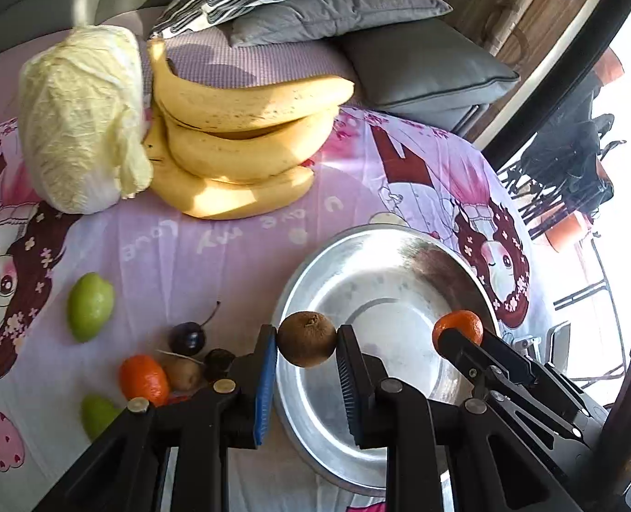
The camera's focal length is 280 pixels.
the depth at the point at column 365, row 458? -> about 7.2 inches
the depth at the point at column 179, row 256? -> about 8.5 inches
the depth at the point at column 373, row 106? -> about 16.6 inches
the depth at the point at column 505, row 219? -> about 15.0 inches
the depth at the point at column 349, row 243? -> about 9.4 inches
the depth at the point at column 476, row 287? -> about 10.2 inches
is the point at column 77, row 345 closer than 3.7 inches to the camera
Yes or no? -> no
